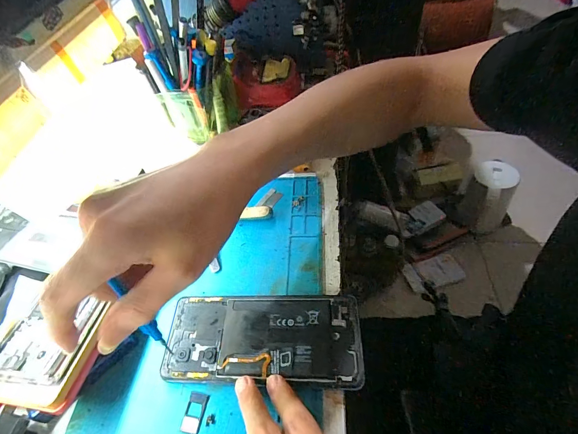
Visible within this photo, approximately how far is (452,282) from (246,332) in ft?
3.642

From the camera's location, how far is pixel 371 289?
117.0 centimetres

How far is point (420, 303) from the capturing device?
1149 millimetres

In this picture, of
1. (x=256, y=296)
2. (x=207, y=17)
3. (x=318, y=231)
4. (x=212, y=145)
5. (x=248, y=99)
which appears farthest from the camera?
(x=248, y=99)

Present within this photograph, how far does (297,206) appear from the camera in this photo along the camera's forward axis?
0.370 m

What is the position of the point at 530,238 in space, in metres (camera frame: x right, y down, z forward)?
(0.863, 0.078, 1.273)

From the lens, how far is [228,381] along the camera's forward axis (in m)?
0.252

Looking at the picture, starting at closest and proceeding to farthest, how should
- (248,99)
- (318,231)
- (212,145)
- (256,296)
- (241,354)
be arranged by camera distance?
(212,145)
(241,354)
(256,296)
(318,231)
(248,99)

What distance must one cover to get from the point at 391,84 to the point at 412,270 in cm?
100.5

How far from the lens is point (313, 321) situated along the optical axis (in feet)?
0.897

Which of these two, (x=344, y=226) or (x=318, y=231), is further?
(x=344, y=226)

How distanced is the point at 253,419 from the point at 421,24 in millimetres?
558

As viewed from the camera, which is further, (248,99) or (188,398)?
(248,99)

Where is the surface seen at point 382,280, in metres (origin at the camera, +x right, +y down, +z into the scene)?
(0.317, 0.218, 1.168)

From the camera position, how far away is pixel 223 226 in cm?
20.8

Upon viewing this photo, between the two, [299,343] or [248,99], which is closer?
[299,343]

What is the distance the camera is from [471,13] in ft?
1.704

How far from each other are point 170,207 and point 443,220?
129.4 cm

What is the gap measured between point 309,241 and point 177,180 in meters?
0.175

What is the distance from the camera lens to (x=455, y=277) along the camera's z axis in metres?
1.197

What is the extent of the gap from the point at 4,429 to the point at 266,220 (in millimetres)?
275

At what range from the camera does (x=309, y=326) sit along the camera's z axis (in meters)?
0.272

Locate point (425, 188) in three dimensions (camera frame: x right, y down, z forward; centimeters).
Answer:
(56.1, -11.8, 143.1)
